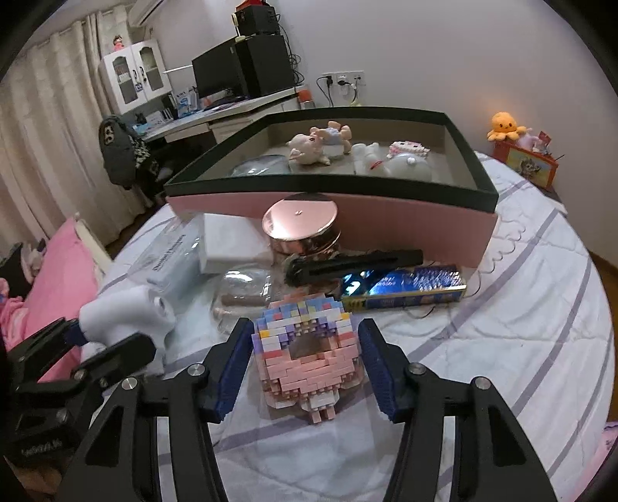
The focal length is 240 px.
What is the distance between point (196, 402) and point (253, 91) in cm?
136.2

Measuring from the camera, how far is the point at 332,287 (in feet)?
0.403

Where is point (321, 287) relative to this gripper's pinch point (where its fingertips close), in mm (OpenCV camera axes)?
(8, -25, -10)

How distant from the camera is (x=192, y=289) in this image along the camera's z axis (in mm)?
173

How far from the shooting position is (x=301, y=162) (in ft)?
0.865

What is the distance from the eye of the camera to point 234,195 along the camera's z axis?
0.575 ft

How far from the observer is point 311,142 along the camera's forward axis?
0.252 m

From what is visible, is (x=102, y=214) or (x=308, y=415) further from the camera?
(x=102, y=214)

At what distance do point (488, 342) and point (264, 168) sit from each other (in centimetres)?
25.1

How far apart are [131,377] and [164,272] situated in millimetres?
102

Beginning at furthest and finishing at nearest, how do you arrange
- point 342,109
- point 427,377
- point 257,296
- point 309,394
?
point 342,109 > point 257,296 > point 309,394 > point 427,377

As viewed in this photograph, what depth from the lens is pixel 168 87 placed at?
1.551 meters

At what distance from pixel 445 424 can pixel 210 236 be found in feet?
0.579

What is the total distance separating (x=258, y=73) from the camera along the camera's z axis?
90.8cm

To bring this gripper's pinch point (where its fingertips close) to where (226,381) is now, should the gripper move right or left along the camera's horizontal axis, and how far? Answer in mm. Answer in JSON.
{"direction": "left", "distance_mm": 28}

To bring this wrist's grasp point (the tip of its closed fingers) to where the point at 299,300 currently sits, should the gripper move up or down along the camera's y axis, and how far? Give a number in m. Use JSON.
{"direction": "up", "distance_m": 0.020}

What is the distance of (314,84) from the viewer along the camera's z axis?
1123mm

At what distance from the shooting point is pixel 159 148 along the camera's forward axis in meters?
1.417

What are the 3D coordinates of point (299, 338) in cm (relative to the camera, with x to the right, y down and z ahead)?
(-0.2, 3.3, 10.3)

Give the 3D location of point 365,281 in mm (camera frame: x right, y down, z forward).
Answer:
(36, 10, 137)

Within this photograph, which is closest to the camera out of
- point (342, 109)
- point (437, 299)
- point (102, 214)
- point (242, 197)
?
point (437, 299)

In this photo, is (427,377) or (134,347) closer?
(427,377)

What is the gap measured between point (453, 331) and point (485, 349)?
24mm

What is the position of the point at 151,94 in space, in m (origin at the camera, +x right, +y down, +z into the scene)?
(-1.439, -1.600, 1.450)

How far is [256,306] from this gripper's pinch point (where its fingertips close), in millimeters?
36

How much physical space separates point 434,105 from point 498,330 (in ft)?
4.219

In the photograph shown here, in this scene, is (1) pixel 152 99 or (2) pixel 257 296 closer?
(2) pixel 257 296
